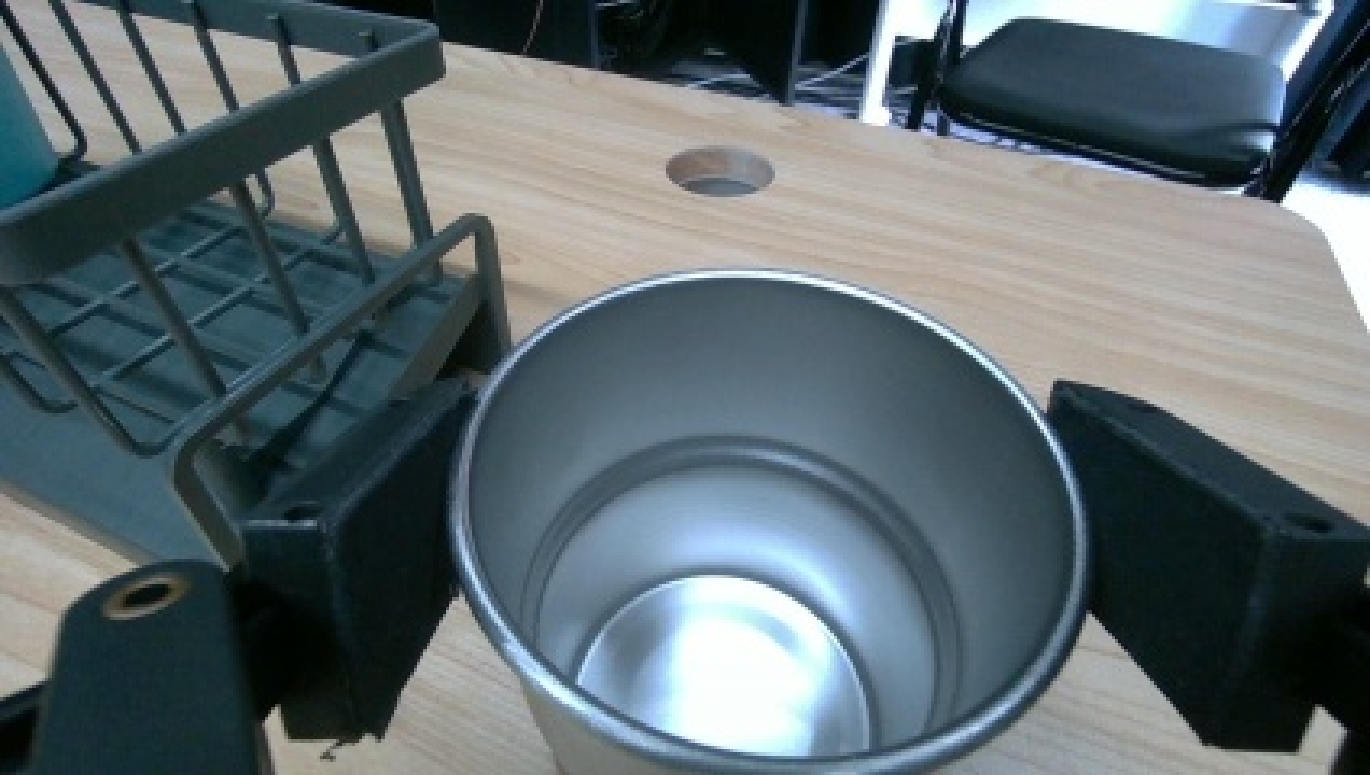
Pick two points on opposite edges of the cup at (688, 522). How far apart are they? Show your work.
True size ≈ 7.0 cm
Endpoints: (450, 525), (1083, 518)
Size in pixels = √((1083 − 450)² + (525 − 518)²) = 633 px
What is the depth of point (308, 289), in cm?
18.8
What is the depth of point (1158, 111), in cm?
79.8
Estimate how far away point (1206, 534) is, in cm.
6.5
